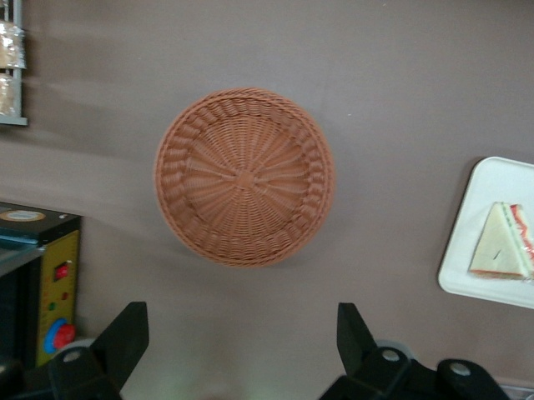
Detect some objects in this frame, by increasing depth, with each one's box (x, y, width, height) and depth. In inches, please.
- black and yellow machine: [0, 202, 81, 166]; 18.8 in
- round wicker basket: [154, 88, 181, 179]; 22.3 in
- white rectangular tray: [439, 157, 95, 151]; 22.9 in

